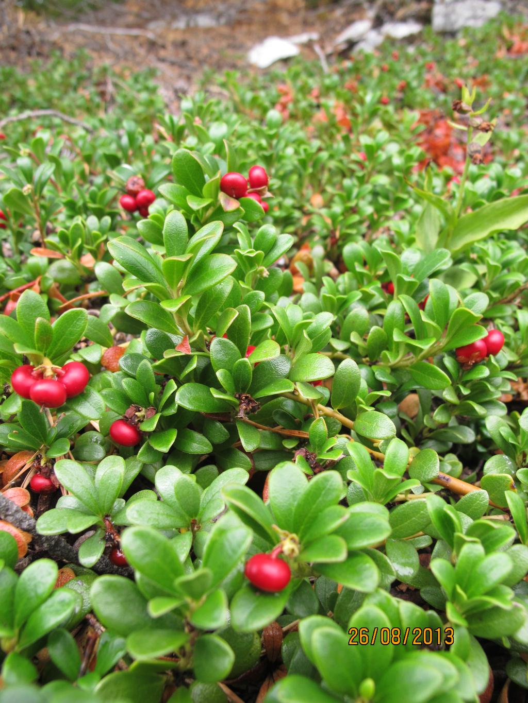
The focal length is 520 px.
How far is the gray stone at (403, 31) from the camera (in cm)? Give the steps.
Edges: (379, 31), (422, 27)
Real span ~ 7.3 cm
Span in pixels = sqrt((422 - 379)**2 + (31 - 27)**2) = 43 px
Depth = focal length * real span / span in pixels = 520 * 7.3 / 43 = 88.3 cm
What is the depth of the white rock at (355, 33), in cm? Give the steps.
Edges: (336, 44), (368, 19)
Real span ~ 7.0 cm
Span in pixels = sqrt((368 - 336)**2 + (44 - 19)**2) = 41 px
Depth = focal length * real span / span in pixels = 520 * 7.0 / 41 = 88.8 cm
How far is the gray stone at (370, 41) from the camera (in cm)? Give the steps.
Edges: (353, 52), (377, 29)
Real span ~ 5.5 cm
Span in pixels = sqrt((377 - 353)**2 + (52 - 29)**2) = 33 px
Depth = focal length * real span / span in pixels = 520 * 5.5 / 33 = 86.7 cm
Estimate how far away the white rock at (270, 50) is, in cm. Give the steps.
Edges: (248, 62), (294, 43)
Real span ~ 8.7 cm
Span in pixels = sqrt((294 - 248)**2 + (62 - 43)**2) = 50 px
Depth = focal length * real span / span in pixels = 520 * 8.7 / 50 = 90.5 cm
